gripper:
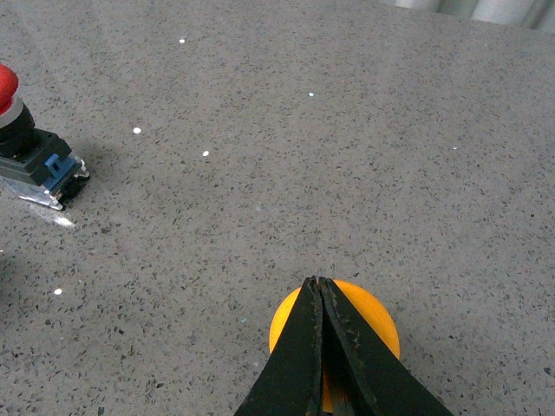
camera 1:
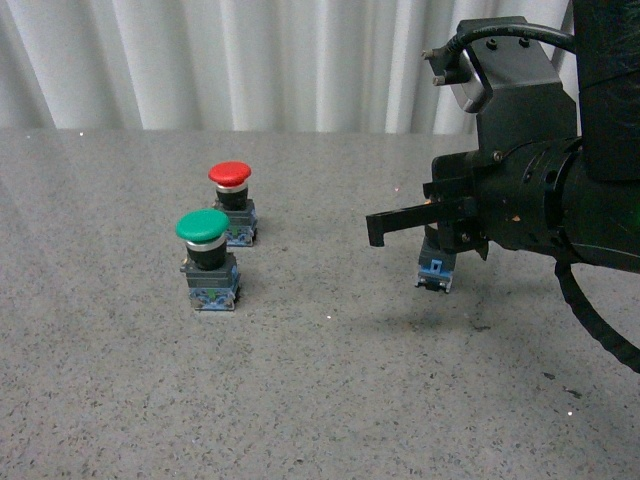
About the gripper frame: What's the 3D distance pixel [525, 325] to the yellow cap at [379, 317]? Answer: around 0.132 m
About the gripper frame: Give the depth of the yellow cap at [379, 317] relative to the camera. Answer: around 0.103 m
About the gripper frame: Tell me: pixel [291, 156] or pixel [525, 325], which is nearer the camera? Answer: pixel [525, 325]
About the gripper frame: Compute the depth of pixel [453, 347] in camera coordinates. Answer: around 0.175 m
